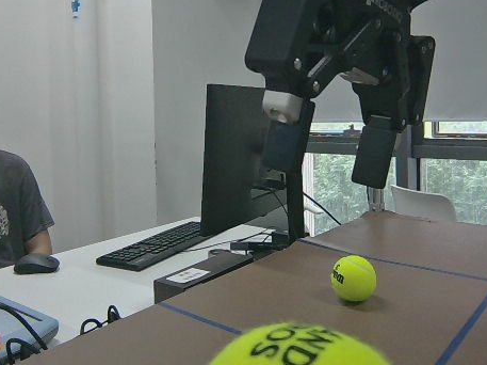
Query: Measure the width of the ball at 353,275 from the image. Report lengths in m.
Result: About 0.067 m, judging by the image.
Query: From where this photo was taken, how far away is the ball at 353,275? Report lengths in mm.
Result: 740 mm, roughly.
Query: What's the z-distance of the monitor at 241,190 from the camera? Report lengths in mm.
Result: Roughly 1136 mm.
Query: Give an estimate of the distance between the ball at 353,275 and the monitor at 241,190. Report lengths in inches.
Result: 17.2 in or so.
